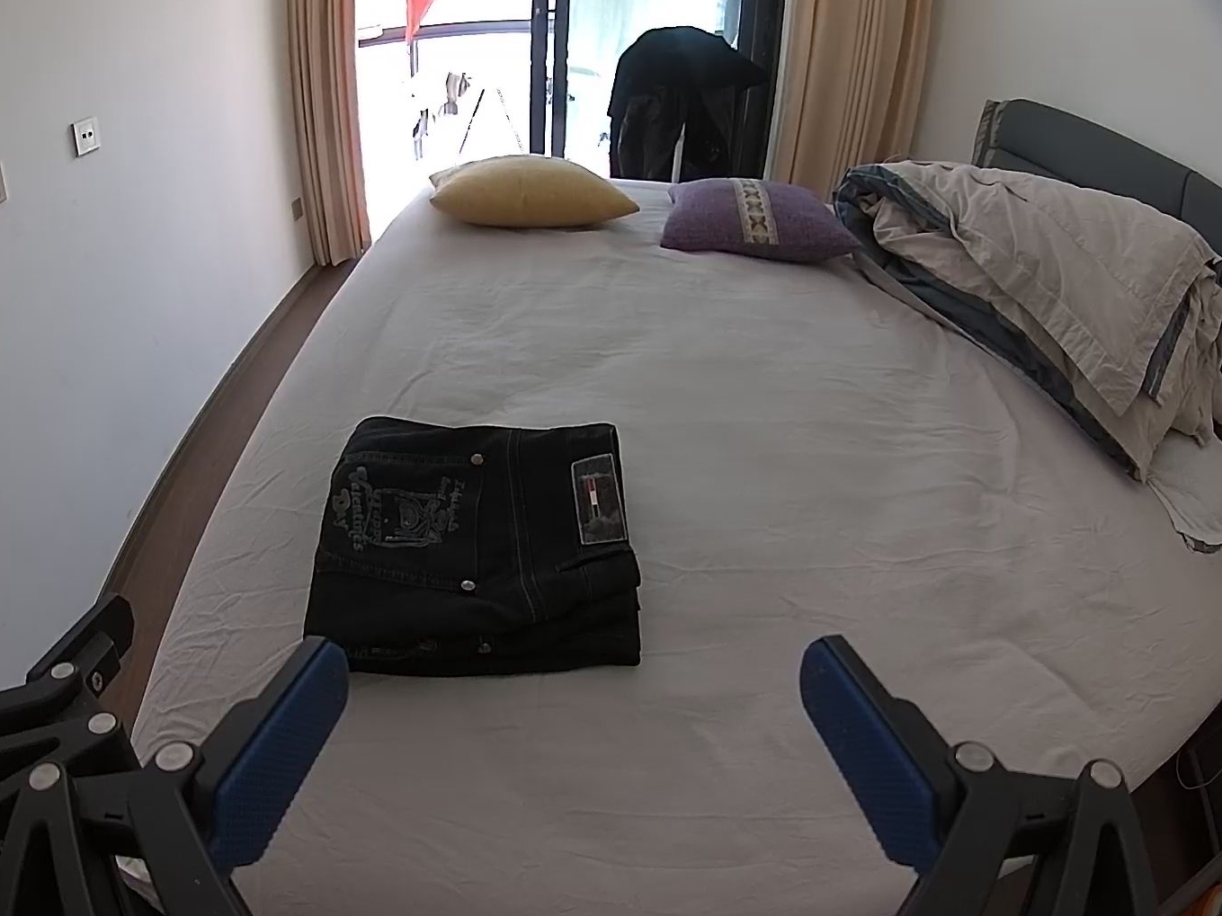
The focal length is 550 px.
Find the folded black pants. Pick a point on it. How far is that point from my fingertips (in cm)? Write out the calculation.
Where the fingertips would meet: pixel (575, 635), depth ≈ 12.9 cm
Folded black pants: pixel (477, 546), depth ≈ 38.7 cm
Ahead = object depth − fingertip depth = 38.7 − 12.9 = 25.8 cm
Right of the fingertips ≈ -6.7 cm
Down from the fingertips ≈ 0.8 cm
Total distance = √(ahead² + right² + down²) = √(25.8² + (-6.7)² + 0.8²) = 26.7 cm
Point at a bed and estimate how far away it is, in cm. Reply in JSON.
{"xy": [752, 415], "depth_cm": 59.2}
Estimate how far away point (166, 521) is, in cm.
113.6
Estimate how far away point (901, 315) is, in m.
0.892
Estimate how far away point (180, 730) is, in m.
0.289
